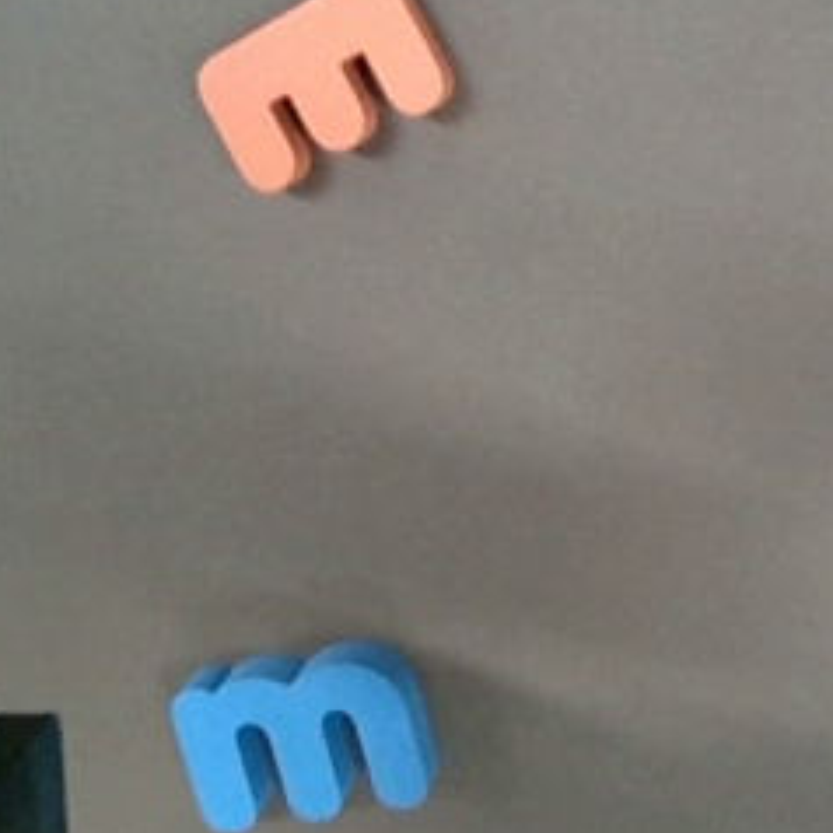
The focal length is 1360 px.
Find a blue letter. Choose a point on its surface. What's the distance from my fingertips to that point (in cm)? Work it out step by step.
Where the fingertips would meet: at (465, 790), depth: about 16.4 cm
Blue letter: at (264, 719), depth: about 20.0 cm
Ahead = object depth - fingertip depth = 20.0 - 16.4 = 3.6 cm
Right of the fingertips: about -3.2 cm
Down from the fingertips: about 0.3 cm
Distance = sqrt(ahead^2 + right^2 + down^2) = sqrt(3.6^2 + (-3.2)^2 + 0.3^2) = 4.8 cm
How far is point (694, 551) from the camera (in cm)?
19.3
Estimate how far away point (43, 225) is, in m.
0.200
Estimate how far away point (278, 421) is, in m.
0.200
